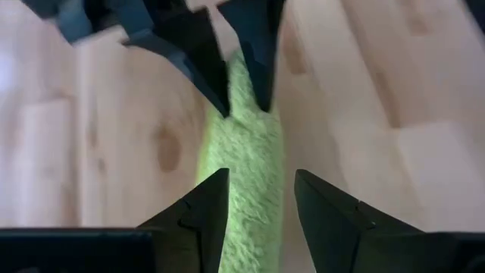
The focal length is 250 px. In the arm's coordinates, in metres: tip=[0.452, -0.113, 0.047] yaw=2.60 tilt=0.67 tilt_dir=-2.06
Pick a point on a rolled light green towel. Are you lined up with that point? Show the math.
Rolled light green towel: pixel (241, 162)
Going straight down, the gripper lands at: (265, 186)
Error right in the image ≈ -0.012 m
Error up in the image ≈ 0.013 m
Image right, in the arm's axes = (cos(yaw), sin(yaw)) = (cos(2.60), sin(2.60)) = (-0.857, 0.516)
Image up, in the arm's axes = (-sin(yaw), cos(yaw)) = (-0.516, -0.857)
Move = error right × image right + error up × image up = -0.012 × (-0.857, 0.516) + 0.013 × (-0.516, -0.857) = (0.004, -0.017) m
New position = tip + move = (0.452, -0.113) + (0.004, -0.017) = (0.456, -0.130) m
Length of the move = √(0.004² + (-0.017)²) = 0.017 m
Lined up (within 0.02 m)? 0.017 < 0.02, so yes
